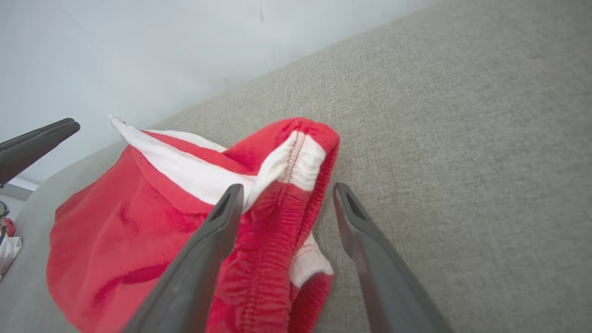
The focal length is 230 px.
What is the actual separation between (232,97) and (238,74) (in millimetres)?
180

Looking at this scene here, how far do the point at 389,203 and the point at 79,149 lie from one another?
2.684 ft

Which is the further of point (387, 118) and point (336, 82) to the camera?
point (336, 82)

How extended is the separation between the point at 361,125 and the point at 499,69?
8.3cm

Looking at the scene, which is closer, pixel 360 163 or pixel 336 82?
pixel 360 163

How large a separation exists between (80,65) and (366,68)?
19.39 inches

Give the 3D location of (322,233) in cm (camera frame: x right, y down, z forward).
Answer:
(1.4, 3.6, 12.0)

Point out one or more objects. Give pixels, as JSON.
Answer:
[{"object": "gathered elastic waistband", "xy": [278, 241]}]

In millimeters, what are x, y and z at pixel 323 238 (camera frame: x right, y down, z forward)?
(15, 38, 119)

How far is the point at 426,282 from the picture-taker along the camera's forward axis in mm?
93

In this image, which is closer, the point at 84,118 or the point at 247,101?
the point at 247,101

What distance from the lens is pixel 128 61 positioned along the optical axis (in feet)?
1.247

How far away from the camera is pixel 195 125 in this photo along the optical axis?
0.802 ft

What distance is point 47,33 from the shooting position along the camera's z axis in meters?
0.334

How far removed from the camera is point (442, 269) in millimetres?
93

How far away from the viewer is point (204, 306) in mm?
64

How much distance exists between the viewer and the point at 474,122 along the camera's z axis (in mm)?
116

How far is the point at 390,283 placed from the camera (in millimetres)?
62
